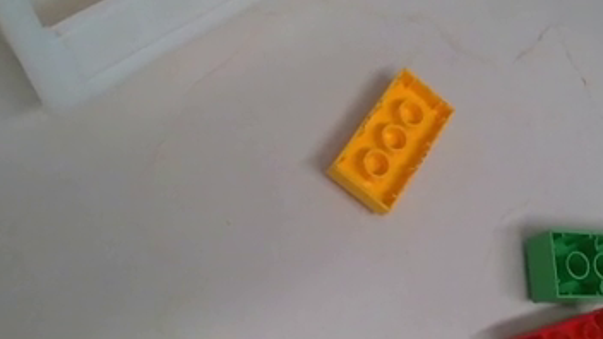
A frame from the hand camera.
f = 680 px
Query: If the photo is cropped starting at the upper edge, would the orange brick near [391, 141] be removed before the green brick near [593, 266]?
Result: Yes.
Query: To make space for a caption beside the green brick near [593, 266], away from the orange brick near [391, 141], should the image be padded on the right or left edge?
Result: Right.
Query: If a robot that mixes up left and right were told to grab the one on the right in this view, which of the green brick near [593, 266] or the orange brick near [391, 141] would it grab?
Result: The orange brick.
